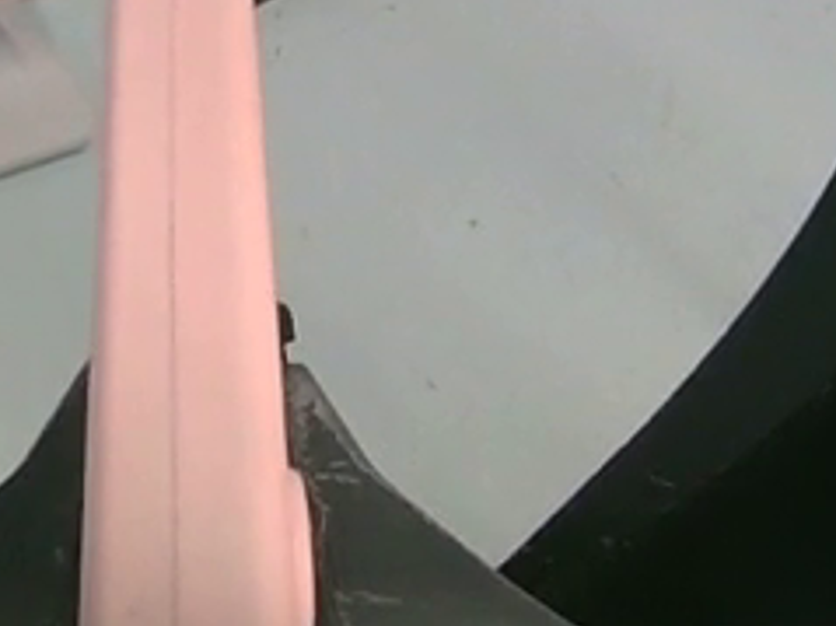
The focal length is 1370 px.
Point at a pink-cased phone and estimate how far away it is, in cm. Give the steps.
Position in the image: (197, 599)
Opposite edges: (89, 414), (281, 414)
Size in pixels = 281 - 89 = 192 px
True size ~ 1.2 cm
Depth = focal length * true size / size in pixels = 1370 * 1.2 / 192 = 8.6 cm
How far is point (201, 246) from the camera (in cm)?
9.6
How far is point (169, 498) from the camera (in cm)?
8.4
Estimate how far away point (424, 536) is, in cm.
9.2
